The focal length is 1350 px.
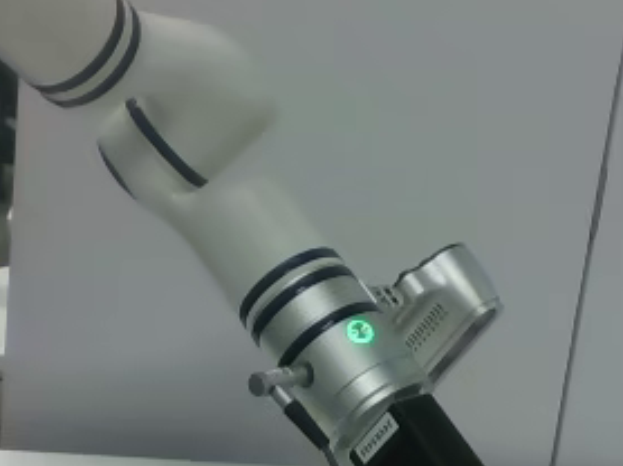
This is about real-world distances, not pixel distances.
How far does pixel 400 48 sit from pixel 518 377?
25.1 centimetres

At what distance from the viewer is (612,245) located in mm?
957

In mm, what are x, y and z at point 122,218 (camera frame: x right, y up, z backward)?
(-129, 10, -932)

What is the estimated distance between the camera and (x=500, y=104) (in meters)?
0.929

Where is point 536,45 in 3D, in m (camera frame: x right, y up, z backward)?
(0.151, 0.125, -0.920)

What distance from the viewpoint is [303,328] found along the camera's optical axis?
61.1cm

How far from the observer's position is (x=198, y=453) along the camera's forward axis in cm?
96.9

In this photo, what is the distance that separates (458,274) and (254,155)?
113 millimetres

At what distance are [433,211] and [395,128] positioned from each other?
6.4 cm

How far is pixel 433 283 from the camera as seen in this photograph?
638mm

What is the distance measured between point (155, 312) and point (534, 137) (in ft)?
0.945

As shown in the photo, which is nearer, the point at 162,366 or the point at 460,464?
the point at 460,464

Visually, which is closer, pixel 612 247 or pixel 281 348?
pixel 281 348

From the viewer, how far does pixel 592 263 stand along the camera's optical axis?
95.8 centimetres

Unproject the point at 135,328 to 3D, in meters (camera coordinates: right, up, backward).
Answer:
(-0.123, -0.067, -0.949)

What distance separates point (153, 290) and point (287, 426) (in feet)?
0.456

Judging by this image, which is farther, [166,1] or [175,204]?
[166,1]

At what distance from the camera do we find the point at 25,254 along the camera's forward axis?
0.936 meters

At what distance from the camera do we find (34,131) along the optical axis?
3.011 ft

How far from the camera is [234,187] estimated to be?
64.3cm

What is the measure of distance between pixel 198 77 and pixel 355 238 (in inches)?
13.23
